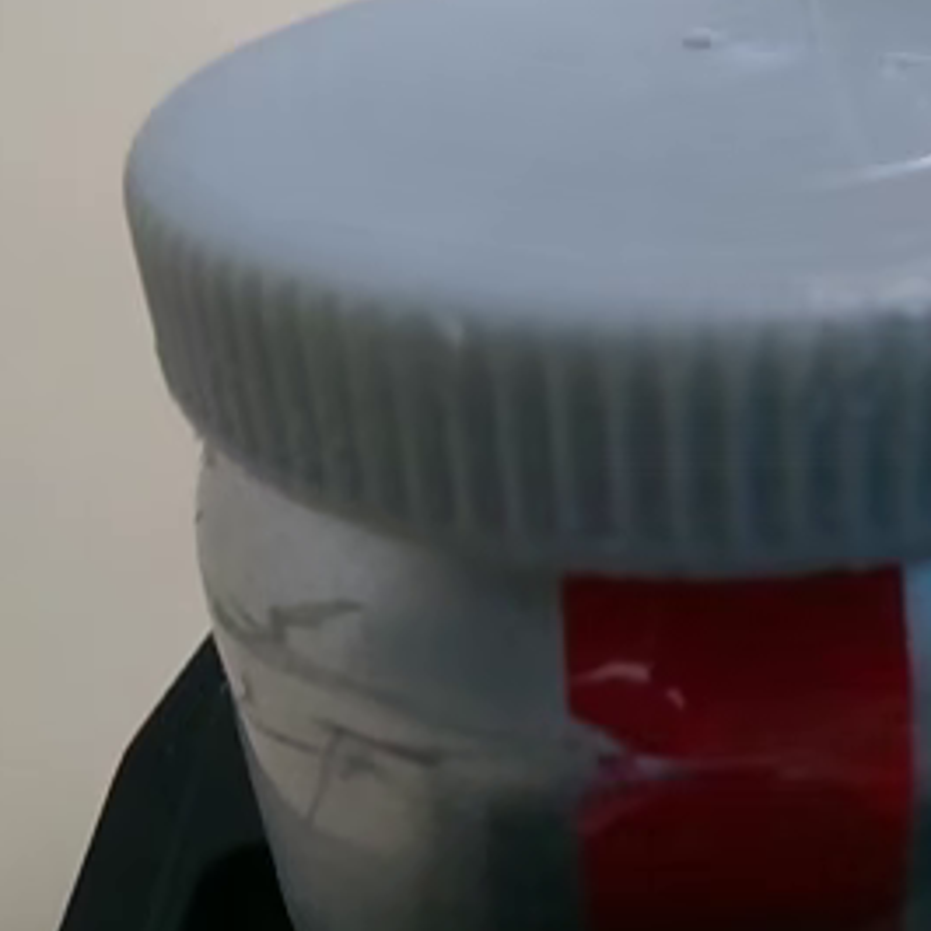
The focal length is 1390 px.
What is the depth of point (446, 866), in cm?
6.7
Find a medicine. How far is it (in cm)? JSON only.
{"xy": [726, 358], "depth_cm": 5.3}
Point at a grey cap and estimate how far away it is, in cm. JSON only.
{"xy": [733, 253], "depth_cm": 5.5}
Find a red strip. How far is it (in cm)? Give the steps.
Position in the image: (743, 831)
Edges: (579, 821), (908, 813)
Apparent size = sqrt((908 - 579)^2 + (821 - 813)^2) = 329 px
Real size ≈ 1.5 cm
Distance = focal length * real size / apparent size = 1390 * 1.5 / 329 = 6.3 cm
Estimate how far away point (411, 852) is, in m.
0.068
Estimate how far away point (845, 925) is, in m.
0.065
